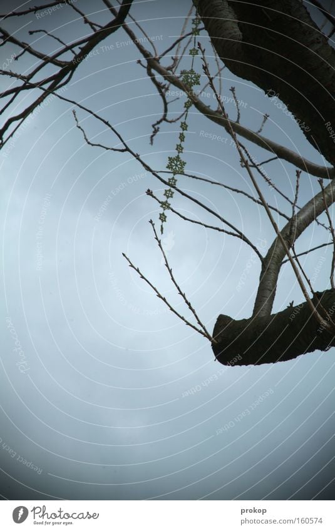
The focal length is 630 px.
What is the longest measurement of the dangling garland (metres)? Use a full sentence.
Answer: The maximum extent of the dangling garland is roughly 0.77 m.
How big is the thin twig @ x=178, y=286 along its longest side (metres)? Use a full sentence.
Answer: In real life, the thin twig @ x=178, y=286 is about 0.37 m long.
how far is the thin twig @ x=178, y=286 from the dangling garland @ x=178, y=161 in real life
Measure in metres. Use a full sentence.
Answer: Taking depth into account, the dangling garland @ x=178, y=161 and the thin twig @ x=178, y=286 are 0.64 m apart.
